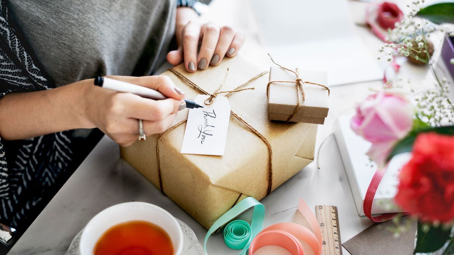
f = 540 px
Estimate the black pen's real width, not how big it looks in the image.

~1.0 cm

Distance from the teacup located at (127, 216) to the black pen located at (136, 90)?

~13.8 cm

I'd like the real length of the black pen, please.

~12.1 cm

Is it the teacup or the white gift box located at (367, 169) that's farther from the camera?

the white gift box

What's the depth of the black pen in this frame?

~59.9 cm

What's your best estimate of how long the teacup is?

~9.7 cm

